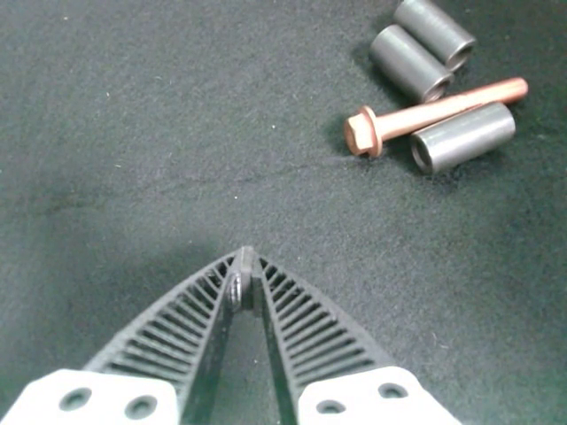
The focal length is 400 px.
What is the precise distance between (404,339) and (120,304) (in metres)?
0.105

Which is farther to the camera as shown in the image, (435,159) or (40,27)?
(40,27)

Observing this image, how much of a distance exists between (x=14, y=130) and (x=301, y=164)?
0.135 metres

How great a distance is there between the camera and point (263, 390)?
13.9cm

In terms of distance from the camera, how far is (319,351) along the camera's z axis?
0.087 m

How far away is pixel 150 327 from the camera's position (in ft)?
0.292

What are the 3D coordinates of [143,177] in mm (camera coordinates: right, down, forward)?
(-56, -13, 172)

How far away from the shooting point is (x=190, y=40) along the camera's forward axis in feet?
0.630

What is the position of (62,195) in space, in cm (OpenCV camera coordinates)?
(-9.1, -0.5, 17.4)

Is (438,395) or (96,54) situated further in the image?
(96,54)

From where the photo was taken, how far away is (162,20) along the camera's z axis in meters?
0.197

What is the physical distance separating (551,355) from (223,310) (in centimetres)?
11.0

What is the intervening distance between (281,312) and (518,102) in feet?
0.440

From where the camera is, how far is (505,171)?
0.504ft

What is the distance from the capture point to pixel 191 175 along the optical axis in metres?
0.169

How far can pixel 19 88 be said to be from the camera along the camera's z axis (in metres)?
0.195

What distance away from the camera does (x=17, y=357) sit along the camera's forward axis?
0.502ft

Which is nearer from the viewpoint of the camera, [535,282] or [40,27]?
[535,282]

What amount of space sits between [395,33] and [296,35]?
4.5 centimetres

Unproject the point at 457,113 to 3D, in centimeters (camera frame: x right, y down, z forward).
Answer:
(6.9, -3.6, 15.4)
